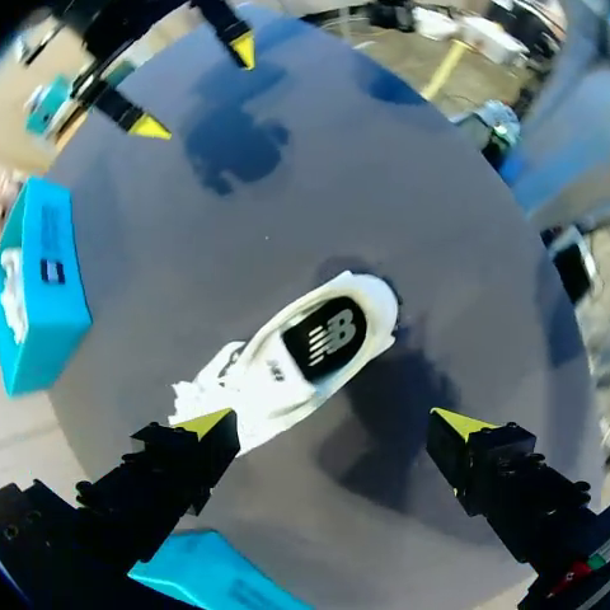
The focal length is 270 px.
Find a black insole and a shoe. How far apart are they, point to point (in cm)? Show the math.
Black insole: at (327, 339), depth: about 25.4 cm
Shoe: at (276, 378), depth: about 19.5 cm
Gap across the image: about 4.3 cm
Depth gap = 25.4 - 19.5 = 5.9 cm
Straight-line distance = sqrt(gap across the image^2 + depth gap^2) = sqrt(4.3^2 + 5.9^2) = 7.3 cm
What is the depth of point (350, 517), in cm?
28.5
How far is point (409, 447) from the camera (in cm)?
28.4
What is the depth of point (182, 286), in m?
0.31
